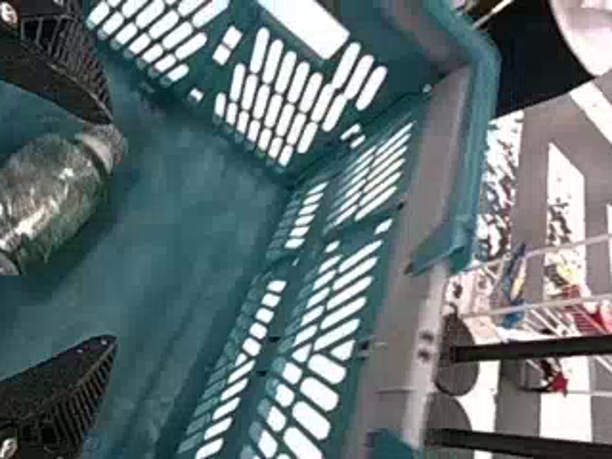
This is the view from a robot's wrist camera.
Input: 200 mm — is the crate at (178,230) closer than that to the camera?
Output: nope
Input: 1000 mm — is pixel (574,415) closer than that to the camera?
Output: nope
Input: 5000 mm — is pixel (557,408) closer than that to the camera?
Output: yep
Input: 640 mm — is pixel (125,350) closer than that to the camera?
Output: yep
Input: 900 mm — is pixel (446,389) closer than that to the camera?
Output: nope
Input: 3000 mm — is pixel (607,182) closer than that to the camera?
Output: nope
